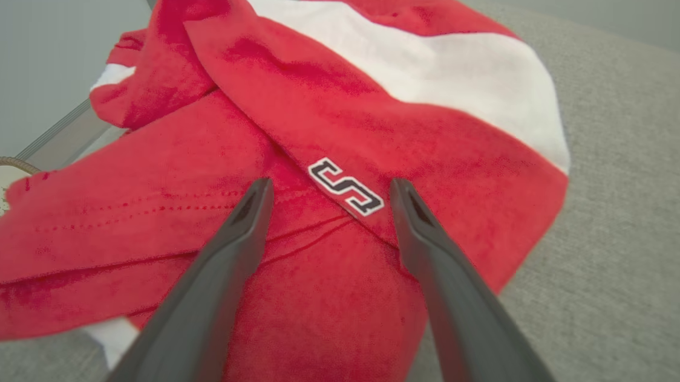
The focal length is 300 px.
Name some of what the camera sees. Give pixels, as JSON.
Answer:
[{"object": "garment", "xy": [322, 121]}]

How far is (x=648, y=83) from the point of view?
135mm

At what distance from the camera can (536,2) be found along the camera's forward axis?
1.339ft

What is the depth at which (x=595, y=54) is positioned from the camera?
148 mm

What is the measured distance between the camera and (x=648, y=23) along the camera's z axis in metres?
0.38

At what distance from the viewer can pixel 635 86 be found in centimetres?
13.5

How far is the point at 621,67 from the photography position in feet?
0.47
